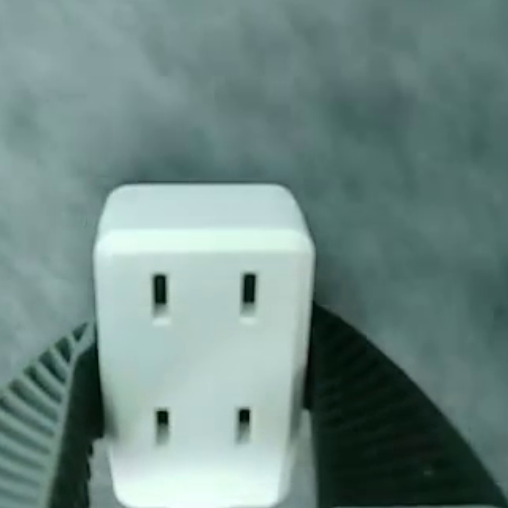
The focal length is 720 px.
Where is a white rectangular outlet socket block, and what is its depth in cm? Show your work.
Location: (202, 265)
Edges: (99, 352), (305, 352)
Size in pixels = 305 - 99 = 206 px
Real size ~ 2.9 cm
Depth = focal length * real size / size in pixels = 720 * 2.9 / 206 = 10.1 cm
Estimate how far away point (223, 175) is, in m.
0.11
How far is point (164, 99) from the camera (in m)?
0.11
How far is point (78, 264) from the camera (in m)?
0.12
